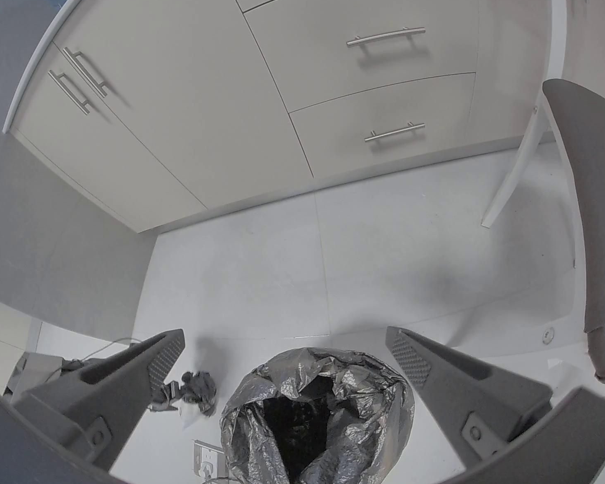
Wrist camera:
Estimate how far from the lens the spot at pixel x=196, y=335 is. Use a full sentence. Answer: In camera coordinates, the spot at pixel x=196, y=335 has a depth of 60.1 cm.
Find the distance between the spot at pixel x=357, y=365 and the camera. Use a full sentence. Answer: The depth at the spot at pixel x=357, y=365 is 25.7 cm.
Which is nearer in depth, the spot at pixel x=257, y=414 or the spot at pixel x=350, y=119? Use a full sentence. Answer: In the comparison between the spot at pixel x=257, y=414 and the spot at pixel x=350, y=119, the closer to the camera is the spot at pixel x=257, y=414.
